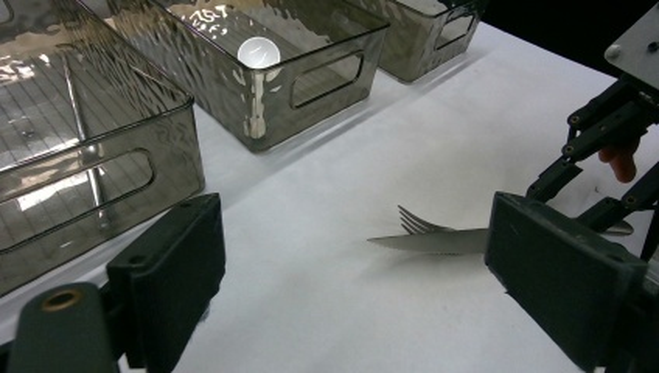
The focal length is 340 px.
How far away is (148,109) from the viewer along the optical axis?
0.865 feet

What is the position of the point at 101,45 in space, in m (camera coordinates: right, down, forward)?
(-0.182, -0.113, 0.267)

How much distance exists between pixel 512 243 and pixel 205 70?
0.826 feet

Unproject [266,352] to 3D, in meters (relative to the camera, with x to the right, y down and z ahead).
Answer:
(-0.034, 0.089, 0.181)

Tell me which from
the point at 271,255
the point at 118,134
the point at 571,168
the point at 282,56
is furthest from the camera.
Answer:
the point at 282,56

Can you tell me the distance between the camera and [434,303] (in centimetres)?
21.3

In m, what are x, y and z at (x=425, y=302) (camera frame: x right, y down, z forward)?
(0.060, 0.073, 0.213)

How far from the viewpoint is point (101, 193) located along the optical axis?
0.229 meters

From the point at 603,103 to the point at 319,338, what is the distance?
0.806ft

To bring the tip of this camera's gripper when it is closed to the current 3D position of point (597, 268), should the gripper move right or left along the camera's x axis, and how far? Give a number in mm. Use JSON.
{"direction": "right", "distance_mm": 42}

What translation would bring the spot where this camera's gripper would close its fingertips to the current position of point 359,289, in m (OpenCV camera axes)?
(0.010, 0.057, 0.099)

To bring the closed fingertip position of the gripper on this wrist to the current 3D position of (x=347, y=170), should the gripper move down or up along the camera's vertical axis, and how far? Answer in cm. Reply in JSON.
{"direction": "up", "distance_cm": 2.1}

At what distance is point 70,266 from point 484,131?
35.8cm

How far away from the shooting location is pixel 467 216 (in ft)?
0.866

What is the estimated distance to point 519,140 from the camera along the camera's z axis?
341 mm

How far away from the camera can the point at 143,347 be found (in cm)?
6.5

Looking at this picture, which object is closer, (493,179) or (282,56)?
(493,179)

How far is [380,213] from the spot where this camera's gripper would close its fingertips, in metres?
0.145

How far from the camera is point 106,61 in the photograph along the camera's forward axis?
11.03 inches

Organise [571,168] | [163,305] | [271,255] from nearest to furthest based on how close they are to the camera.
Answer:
[163,305] < [271,255] < [571,168]

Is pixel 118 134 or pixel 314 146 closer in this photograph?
pixel 118 134

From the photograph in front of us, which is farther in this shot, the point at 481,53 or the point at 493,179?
the point at 481,53

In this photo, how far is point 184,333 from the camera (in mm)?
74

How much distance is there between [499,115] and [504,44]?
198 mm

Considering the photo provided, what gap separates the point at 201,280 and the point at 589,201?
1.110 ft

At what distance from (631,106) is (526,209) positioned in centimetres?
20.8

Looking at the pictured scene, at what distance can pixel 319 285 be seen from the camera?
21.1 cm
